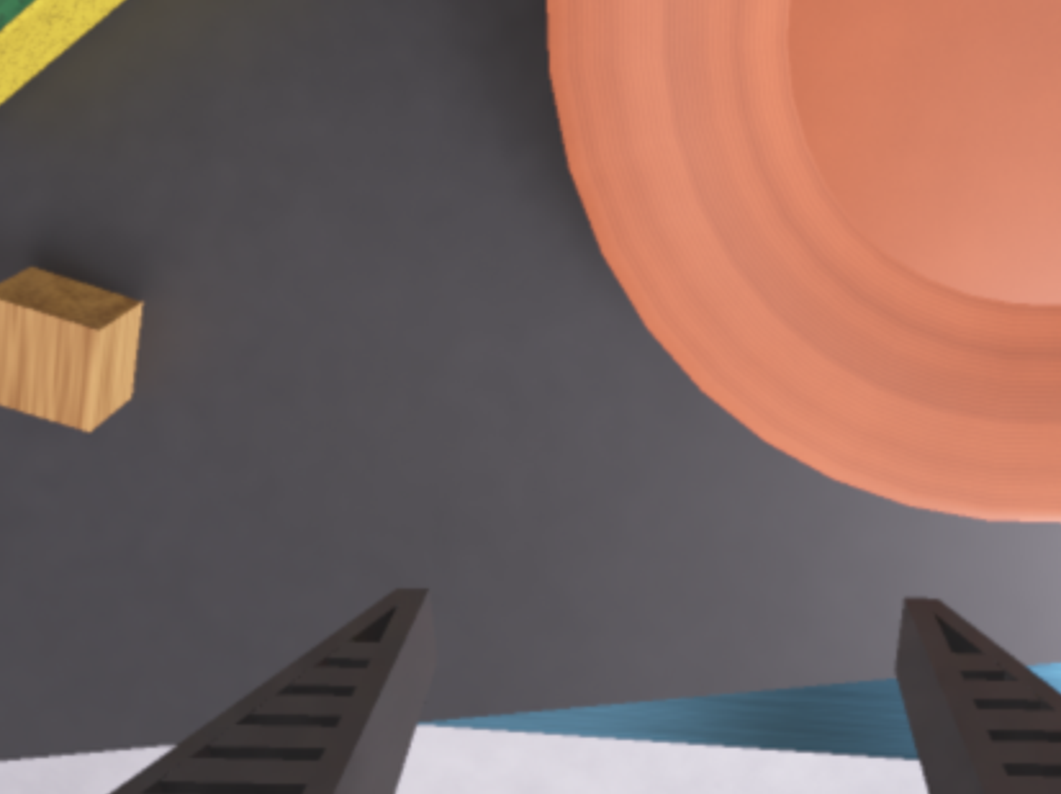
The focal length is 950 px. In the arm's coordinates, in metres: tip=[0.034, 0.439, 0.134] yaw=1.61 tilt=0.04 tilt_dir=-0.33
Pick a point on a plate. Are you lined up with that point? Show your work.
Plate: pixel (1034, 183)
Going straight down, the gripper lands at: (675, 382)
Gap right in the image: about 0.070 m
Gap up in the image: about 0.046 m
Image right, in the arm's axes = (cos(yaw), sin(yaw)) = (cos(1.61), sin(1.61)) = (-0.039, 0.999)
Image up, in the arm's axes = (-sin(yaw), cos(yaw)) = (-0.999, -0.039)
Move = gap right * image right + gap up * image up = 0.070 * (-0.039, 0.999) + 0.046 * (-0.999, -0.039) = (-0.049, 0.068) m
Target = tip + move = (0.034, 0.439) + (-0.049, 0.068) = (-0.015, 0.507) m
Length of the move = sqrt((-0.049)^2 + 0.068^2) = 0.084 m
Lined up (within 0.02 m)? 0.084 >= 0.02, so no
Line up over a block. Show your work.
Block: pixel (57, 348)
Going straight down, the gripper lands at: (675, 382)
Gap right in the image: about -0.127 m
Gap up in the image: about 0.014 m
Image right, in the arm's axes = (cos(yaw), sin(yaw)) = (cos(1.61), sin(1.61)) = (-0.039, 0.999)
Image up, in the arm's axes = (-sin(yaw), cos(yaw)) = (-0.999, -0.039)
Move = gap right * image right + gap up * image up = -0.127 * (-0.039, 0.999) + 0.014 * (-0.999, -0.039) = (-0.009, -0.127) m
Target = tip + move = (0.034, 0.439) + (-0.009, -0.127) = (0.025, 0.312) m
Length of the move = sqrt((-0.009)^2 + (-0.127)^2) = 0.127 m
Lined up before the move (within 0.02 m)? 0.127 >= 0.02, so no
